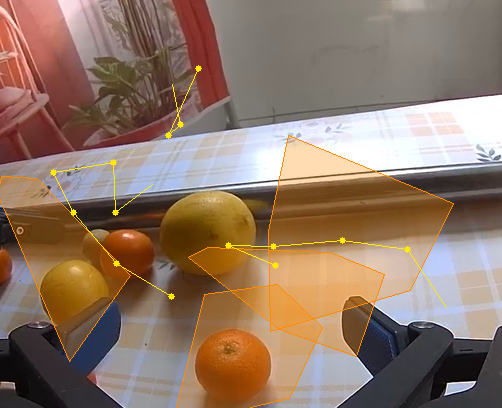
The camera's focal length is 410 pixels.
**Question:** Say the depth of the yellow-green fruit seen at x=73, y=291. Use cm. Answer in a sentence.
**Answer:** The yellow-green fruit seen at x=73, y=291 appears at a camera distance of 23.1 cm.

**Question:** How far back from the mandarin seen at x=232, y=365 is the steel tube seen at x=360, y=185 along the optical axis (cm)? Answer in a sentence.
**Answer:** The depth offset of the steel tube seen at x=360, y=185 relative to the mandarin seen at x=232, y=365 is 8.8 cm.

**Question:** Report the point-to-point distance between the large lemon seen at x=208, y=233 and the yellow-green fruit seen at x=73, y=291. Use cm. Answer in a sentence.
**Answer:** A string stretched from the large lemon seen at x=208, y=233 to the yellow-green fruit seen at x=73, y=291 would measure 9.1 cm.

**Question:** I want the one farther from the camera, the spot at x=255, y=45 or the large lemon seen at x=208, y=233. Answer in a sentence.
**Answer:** When the spot at x=255, y=45 and the large lemon seen at x=208, y=233 are compared by camera distance, the farther is the spot at x=255, y=45.

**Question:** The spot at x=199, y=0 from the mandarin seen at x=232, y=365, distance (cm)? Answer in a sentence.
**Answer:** A string stretched from the spot at x=199, y=0 to the mandarin seen at x=232, y=365 would measure 105.5 cm.

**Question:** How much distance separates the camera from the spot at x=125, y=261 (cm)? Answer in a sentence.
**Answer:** The spot at x=125, y=261 lies at roughly 26.8 cm from the camera.

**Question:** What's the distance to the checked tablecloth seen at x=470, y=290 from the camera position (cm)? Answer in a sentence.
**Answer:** Relative to the camera, the checked tablecloth seen at x=470, y=290 sits at a depth of 21.1 cm.

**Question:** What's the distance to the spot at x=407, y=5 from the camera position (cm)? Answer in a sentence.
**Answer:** The distance from the camera to the spot at x=407, y=5 is 114.3 cm.

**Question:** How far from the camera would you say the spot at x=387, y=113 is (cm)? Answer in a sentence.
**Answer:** The photo places the spot at x=387, y=113 at a depth of 39.7 cm.

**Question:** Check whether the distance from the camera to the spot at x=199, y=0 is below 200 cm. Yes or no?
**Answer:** yes

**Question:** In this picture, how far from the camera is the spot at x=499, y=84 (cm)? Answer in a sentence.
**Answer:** The z-distance from the camera to the spot at x=499, y=84 is 123.2 cm.

